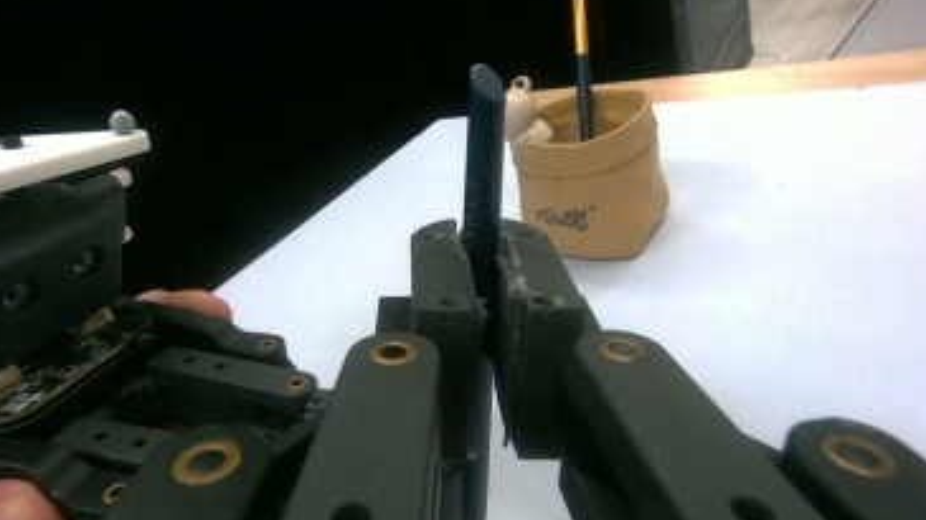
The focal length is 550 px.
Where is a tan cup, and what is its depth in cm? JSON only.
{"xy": [592, 183], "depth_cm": 28.7}
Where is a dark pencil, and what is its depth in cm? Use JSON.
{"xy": [584, 125], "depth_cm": 31.5}
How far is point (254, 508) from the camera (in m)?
0.055
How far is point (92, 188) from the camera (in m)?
0.146
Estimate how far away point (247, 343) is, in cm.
15.8
